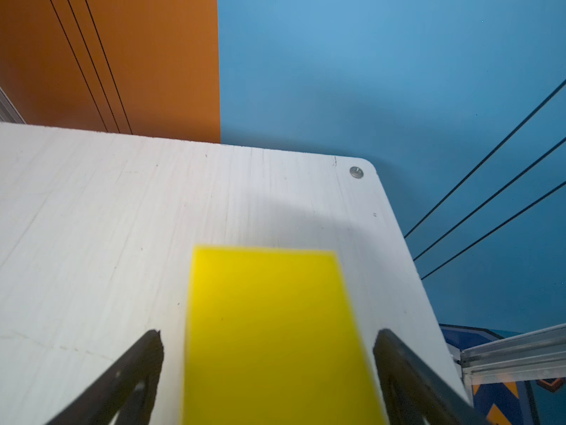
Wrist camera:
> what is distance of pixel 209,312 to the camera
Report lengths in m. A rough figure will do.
0.09 m from the camera.
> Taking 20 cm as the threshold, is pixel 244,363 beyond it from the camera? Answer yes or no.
no
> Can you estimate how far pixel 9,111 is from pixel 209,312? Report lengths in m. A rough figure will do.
My estimate is 0.86 m.
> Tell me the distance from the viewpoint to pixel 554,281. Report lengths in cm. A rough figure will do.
Roughly 33 cm.
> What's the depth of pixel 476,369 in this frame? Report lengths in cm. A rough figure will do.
Close to 49 cm.
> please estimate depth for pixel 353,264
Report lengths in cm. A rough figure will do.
Depth: 15 cm.
